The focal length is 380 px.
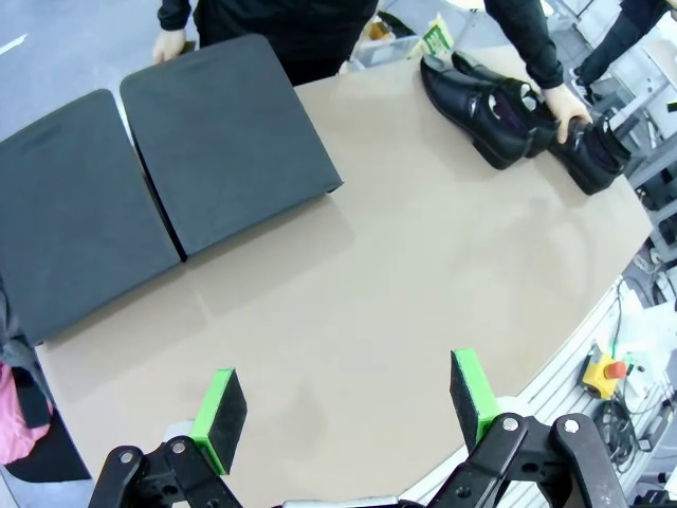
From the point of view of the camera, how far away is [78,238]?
0.359m

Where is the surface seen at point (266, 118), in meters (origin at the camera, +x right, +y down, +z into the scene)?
(-0.094, -0.180, 0.457)

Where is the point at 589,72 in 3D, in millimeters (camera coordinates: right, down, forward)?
(1885, -1421, 2220)

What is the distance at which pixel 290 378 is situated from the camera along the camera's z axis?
448mm

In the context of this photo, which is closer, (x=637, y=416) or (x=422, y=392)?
(x=422, y=392)

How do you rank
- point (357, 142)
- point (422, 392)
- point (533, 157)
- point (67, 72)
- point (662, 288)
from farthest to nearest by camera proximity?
point (662, 288) → point (67, 72) → point (533, 157) → point (357, 142) → point (422, 392)

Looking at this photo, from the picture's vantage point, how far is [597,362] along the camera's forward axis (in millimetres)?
666

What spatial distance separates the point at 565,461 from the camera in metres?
0.078

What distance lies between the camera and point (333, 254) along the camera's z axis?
1.686 feet

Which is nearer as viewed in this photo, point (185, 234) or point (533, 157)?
point (185, 234)

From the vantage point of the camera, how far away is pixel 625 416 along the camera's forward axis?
658 mm

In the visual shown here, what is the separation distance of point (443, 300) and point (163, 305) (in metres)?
0.377

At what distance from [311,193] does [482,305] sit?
0.979ft

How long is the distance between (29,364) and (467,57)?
1.228m

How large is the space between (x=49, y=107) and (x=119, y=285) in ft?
5.928

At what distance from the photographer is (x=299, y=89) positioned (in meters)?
0.596

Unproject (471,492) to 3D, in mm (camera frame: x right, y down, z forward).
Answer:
(29, 52, 71)

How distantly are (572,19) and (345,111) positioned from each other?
13.141 ft

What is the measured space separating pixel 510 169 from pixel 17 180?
771 millimetres

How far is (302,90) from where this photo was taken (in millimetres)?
596

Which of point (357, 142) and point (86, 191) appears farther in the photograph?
point (357, 142)

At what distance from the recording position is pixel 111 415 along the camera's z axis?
378 millimetres

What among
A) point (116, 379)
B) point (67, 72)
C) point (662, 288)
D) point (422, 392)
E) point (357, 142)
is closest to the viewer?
point (116, 379)
